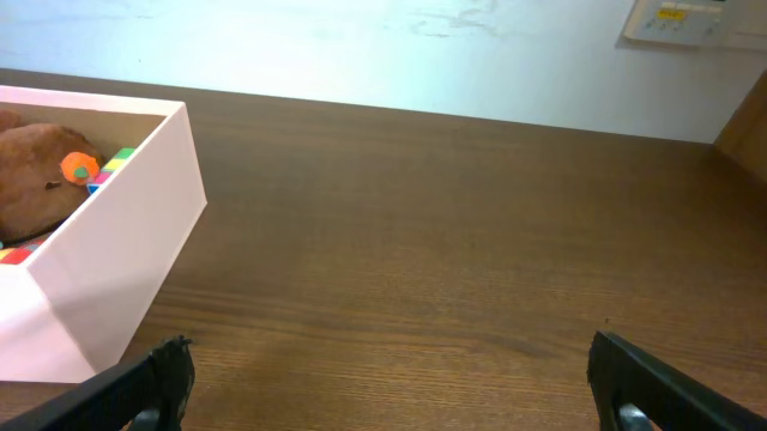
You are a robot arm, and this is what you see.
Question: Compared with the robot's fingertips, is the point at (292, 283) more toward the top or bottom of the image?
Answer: top

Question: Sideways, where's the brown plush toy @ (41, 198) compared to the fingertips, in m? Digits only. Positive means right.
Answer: -0.247

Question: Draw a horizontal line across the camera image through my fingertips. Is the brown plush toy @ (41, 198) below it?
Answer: no

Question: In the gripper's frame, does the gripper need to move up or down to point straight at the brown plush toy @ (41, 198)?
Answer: down

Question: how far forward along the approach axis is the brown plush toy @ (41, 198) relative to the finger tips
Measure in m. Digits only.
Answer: 0.185

